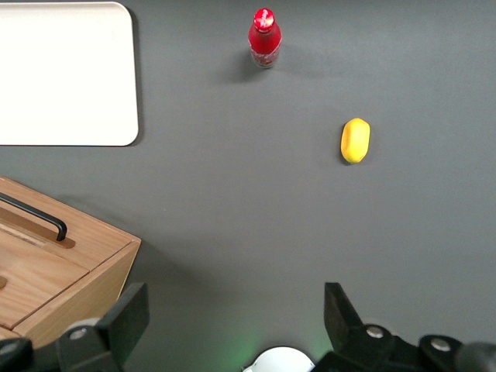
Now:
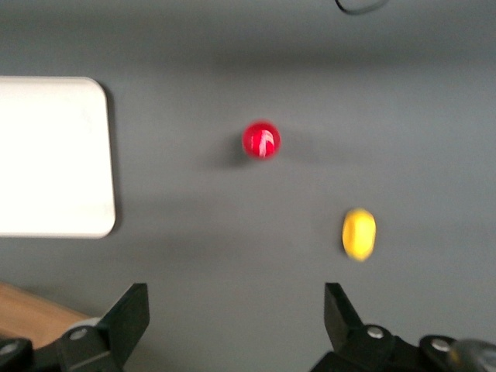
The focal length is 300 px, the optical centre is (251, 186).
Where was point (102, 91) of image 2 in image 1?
[128, 13]
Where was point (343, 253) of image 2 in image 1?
[342, 162]
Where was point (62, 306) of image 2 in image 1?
[91, 213]
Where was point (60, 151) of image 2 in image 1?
[92, 69]
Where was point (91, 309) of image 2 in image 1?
[115, 215]
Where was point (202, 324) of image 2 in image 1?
[214, 230]
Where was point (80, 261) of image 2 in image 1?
[107, 170]
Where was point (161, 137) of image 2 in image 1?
[179, 55]
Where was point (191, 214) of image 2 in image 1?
[204, 125]
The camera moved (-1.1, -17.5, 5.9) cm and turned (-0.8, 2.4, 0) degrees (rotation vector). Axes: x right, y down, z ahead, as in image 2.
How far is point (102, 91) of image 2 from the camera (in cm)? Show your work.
Same point in image 1: (128, 13)
Lens distortion: small
Without the rotation = (128, 13) rotated by (0.8, -2.4, 0) degrees = (112, 4)
Parallax in y = 4 − 91 = -87 px
Pixels from centre = 4 − 186 = -182 px
Depth = (focal length × move down − pixels from centre × move ahead) / parallax = (300 × (-17.5) − (-182) × 5.9) / (-87) = (-5250 − (-1073.8)) / (-87) = -4176.2 / (-87) = 48.0 cm
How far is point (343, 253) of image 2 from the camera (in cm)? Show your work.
Same point in image 1: (342, 162)
Lens distortion: small
Without the rotation = (342, 162) rotated by (0.8, -2.4, 0) degrees = (329, 158)
Parallax in y = 158 − 253 = -95 px
Pixels from centre = 158 − 186 = -28 px
Depth = (focal length × move down − pixels from centre × move ahead) / parallax = (300 × (-17.5) − (-28) × 5.9) / (-95) = (-5250 − (-165.2)) / (-95) = -5084.8 / (-95) = 53.5 cm
